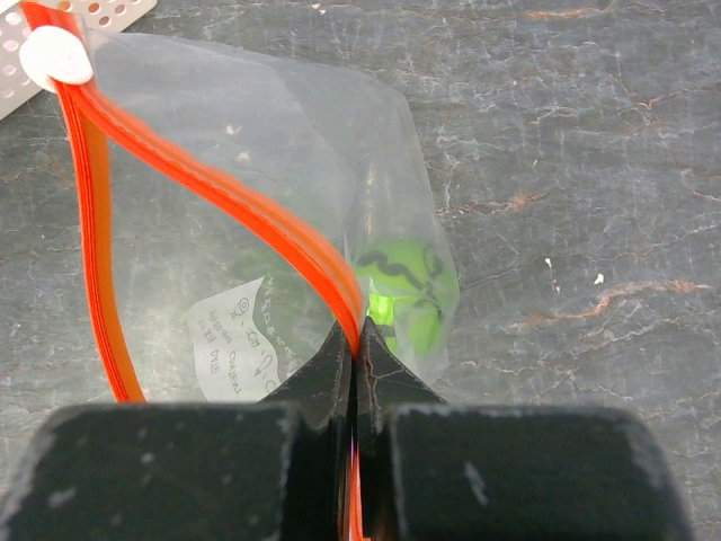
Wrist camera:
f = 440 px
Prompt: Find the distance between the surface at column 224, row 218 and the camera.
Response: around 35.0cm

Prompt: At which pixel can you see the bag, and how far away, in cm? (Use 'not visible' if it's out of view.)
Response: column 259, row 147, 35.6cm

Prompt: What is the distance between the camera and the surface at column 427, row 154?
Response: around 36.7cm

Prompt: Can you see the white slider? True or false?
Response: true

